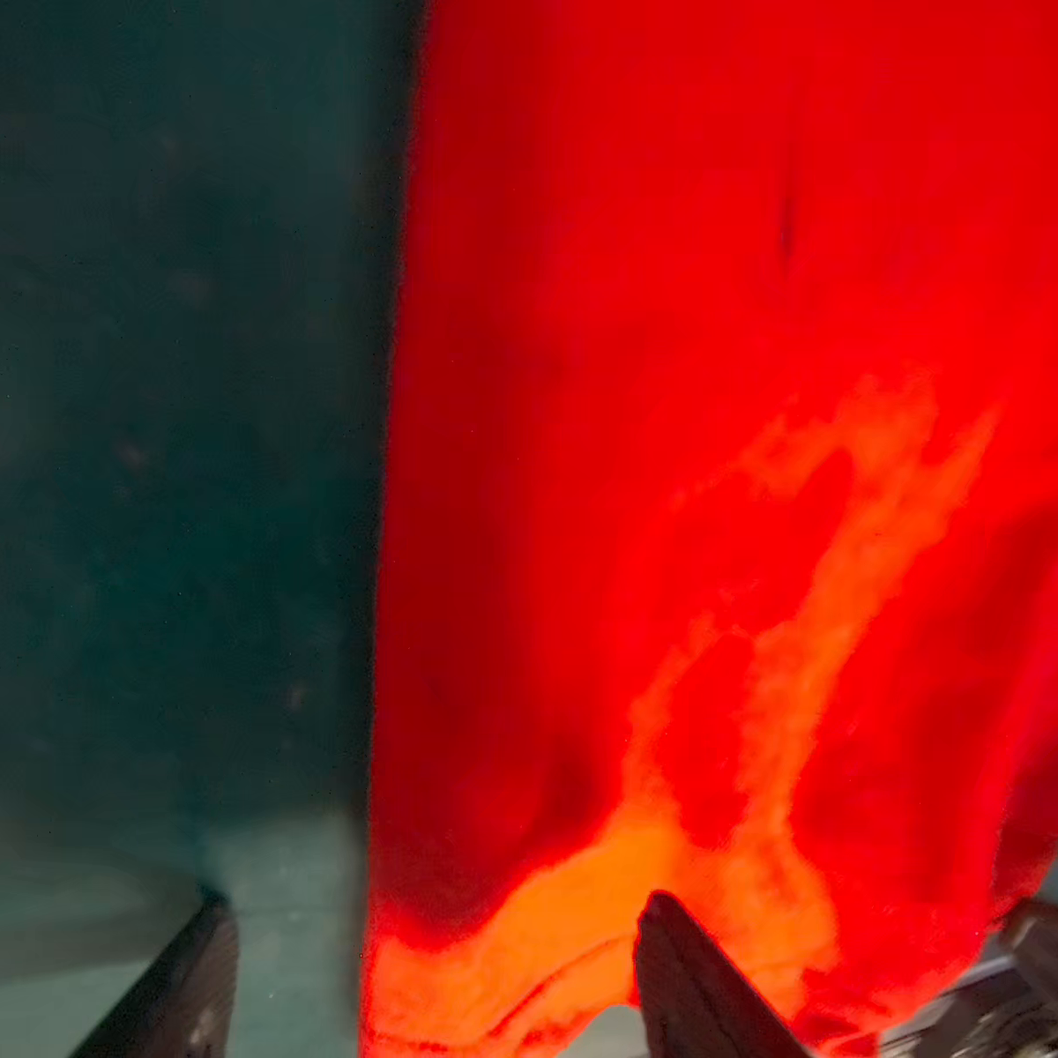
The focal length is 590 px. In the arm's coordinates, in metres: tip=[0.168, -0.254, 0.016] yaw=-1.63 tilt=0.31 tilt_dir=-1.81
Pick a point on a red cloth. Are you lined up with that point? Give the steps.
Red cloth: at (839, 490)
Spot straight below the gripper: (434, 877)
Gap right in the image ≈ 0.063 m
Gap up in the image ≈ 0.055 m
Image right, in the arm's axes = (cos(yaw), sin(yaw)) = (cos(-1.63), sin(-1.63)) = (-0.059, -0.998)
Image up, in the arm's axes = (-sin(yaw), cos(yaw)) = (0.998, -0.059)
Move = gap right × image right + gap up × image up = 0.063 × (-0.059, -0.998) + 0.055 × (0.998, -0.059) = (0.051, -0.066) m
Goal = tip + move = (0.168, -0.254) + (0.051, -0.066) = (0.219, -0.320) m
Length of the move = √(0.051² + (-0.066)²) = 0.083 m
Lined up (within 0.02 m)? 0.083 ≥ 0.02, so no
